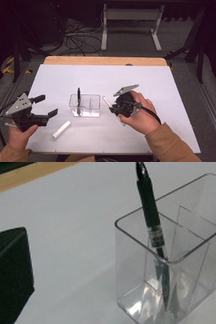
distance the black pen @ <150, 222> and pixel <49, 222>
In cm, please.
22.1 cm

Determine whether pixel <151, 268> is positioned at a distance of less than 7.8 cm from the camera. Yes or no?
No

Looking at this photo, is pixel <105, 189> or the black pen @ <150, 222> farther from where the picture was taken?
Pixel <105, 189>

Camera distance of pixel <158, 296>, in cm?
19.8 cm

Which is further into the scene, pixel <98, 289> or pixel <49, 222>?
Pixel <49, 222>

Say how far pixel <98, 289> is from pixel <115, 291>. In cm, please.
1.9 cm

